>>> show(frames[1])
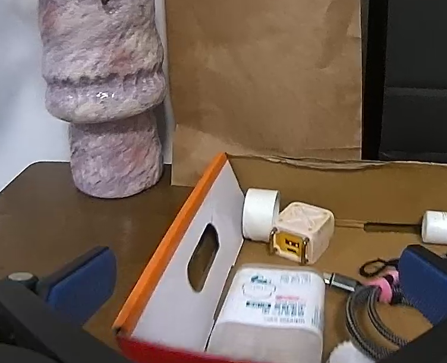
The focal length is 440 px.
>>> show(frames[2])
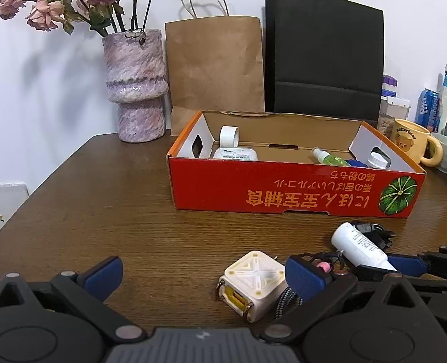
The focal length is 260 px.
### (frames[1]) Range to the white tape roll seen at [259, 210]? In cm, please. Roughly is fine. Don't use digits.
thirty-eight centimetres

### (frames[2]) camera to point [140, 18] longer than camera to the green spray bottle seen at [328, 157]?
yes

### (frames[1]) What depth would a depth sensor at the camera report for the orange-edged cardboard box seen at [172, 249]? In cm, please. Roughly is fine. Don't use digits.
twenty-eight centimetres

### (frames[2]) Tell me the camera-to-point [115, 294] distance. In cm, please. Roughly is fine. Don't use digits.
twenty centimetres

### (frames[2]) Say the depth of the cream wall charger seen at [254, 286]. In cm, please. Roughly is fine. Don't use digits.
seventeen centimetres

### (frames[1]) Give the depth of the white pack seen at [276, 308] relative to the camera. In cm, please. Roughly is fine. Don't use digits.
twenty-six centimetres

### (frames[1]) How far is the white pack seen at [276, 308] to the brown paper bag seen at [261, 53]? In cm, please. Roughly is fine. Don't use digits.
twenty-six centimetres

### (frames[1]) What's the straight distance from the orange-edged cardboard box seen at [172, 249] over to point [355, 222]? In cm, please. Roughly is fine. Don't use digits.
twenty centimetres

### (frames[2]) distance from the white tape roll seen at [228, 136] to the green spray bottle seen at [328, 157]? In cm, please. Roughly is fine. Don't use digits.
eighteen centimetres

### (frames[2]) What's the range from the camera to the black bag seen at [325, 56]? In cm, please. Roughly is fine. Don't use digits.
forty-five centimetres

